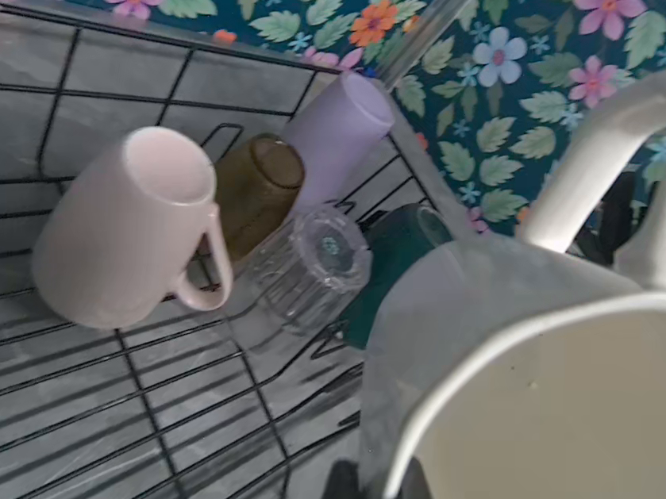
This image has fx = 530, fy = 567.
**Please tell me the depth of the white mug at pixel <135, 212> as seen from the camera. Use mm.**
276

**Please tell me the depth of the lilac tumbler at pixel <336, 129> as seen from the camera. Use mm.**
441

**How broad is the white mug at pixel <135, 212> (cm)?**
10.3

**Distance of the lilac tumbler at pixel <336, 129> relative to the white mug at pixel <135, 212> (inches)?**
7.7

